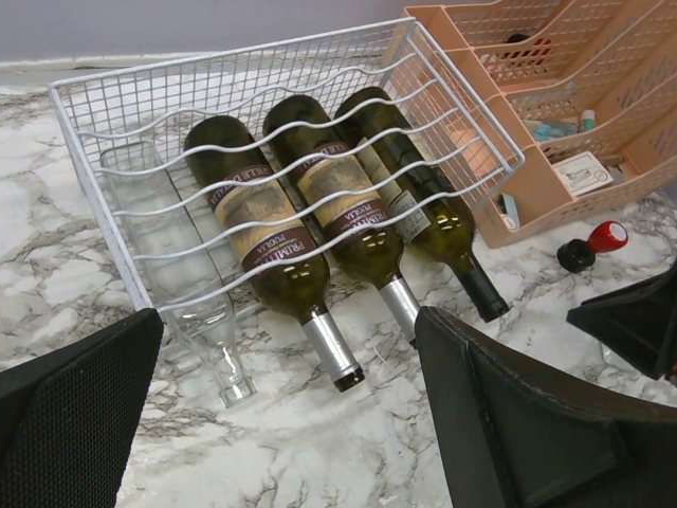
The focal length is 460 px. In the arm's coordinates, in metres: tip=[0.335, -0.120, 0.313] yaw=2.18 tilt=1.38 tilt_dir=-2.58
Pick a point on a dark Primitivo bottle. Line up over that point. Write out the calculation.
Dark Primitivo bottle: pixel (369, 251)
Where the gripper would land: (215, 440)
Offset right in the picture ≈ 0.125 m
Offset up in the picture ≈ 0.167 m
Picture right, in the arm's axes = (cos(yaw), sin(yaw)) = (cos(2.18), sin(2.18)) = (-0.572, 0.820)
Picture up, in the arm's axes = (-sin(yaw), cos(yaw)) = (-0.820, -0.572)
Move = offset right × picture right + offset up × picture up = 0.125 × (-0.572, 0.820) + 0.167 × (-0.820, -0.572) = (-0.208, 0.007) m
Target = tip + move = (0.335, -0.120) + (-0.208, 0.007) = (0.127, -0.113) m
Length of the move = √((-0.208)² + 0.007²) = 0.208 m
Lined up before the move (within 0.02 m)? 0.208 ≥ 0.02, so no
